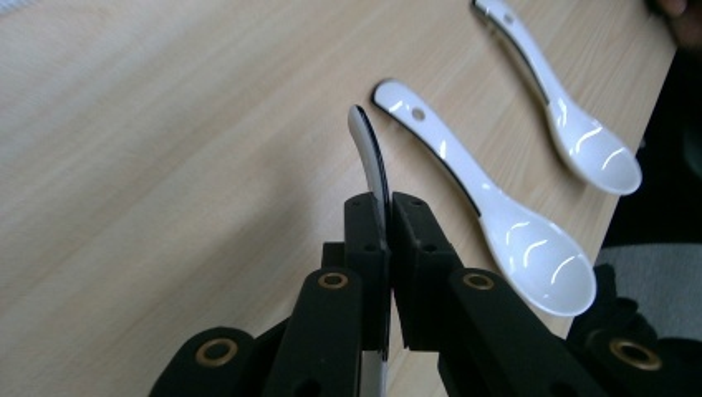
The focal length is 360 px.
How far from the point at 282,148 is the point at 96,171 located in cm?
5.6

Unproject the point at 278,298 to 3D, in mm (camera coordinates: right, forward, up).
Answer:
(-24, 120, -33)

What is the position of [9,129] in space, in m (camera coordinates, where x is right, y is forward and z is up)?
(-0.090, 0.094, 0.018)

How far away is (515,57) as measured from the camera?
0.659 ft

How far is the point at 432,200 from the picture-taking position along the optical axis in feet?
0.515

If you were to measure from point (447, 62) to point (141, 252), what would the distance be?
153mm

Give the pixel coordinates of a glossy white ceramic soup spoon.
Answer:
[370, 156]

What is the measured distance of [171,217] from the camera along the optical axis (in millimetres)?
109

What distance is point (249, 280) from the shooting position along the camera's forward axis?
4.59 inches

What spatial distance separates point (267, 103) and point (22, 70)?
0.067 metres

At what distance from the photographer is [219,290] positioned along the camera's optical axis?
4.42 inches

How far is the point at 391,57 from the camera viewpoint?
0.159 meters

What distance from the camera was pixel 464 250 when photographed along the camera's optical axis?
0.161 meters

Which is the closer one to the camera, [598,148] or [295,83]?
[295,83]

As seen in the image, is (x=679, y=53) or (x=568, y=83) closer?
(x=568, y=83)

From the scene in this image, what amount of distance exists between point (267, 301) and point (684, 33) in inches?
15.67

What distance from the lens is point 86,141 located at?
10.2 cm
